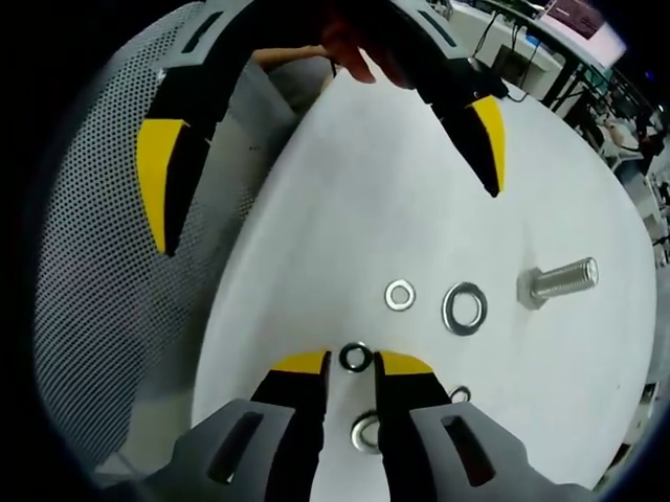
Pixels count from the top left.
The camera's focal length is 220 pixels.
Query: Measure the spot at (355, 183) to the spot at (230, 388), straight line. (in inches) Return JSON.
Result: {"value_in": 6.6}
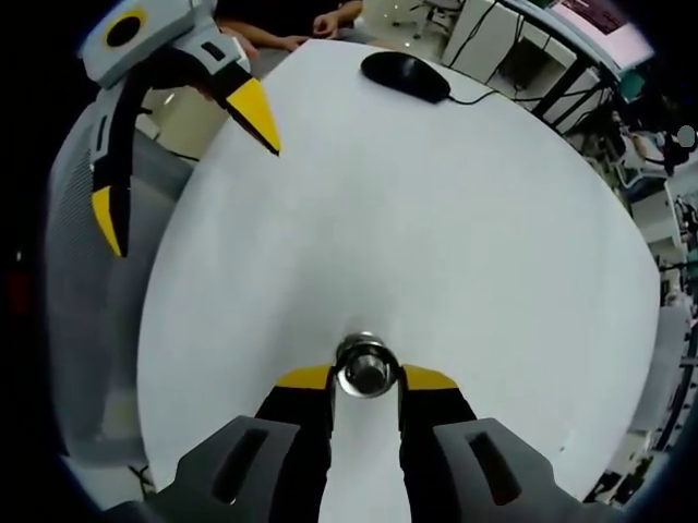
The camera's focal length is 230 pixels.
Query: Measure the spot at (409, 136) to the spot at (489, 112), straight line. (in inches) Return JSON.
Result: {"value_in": 5.5}
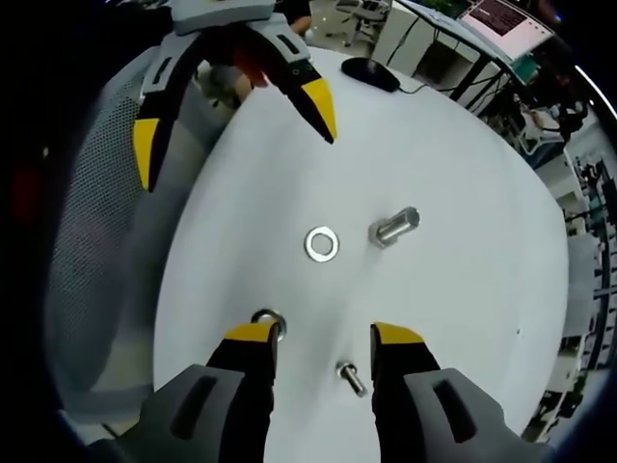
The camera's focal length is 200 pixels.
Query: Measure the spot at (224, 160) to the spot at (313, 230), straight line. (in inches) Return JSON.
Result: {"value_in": 5.4}
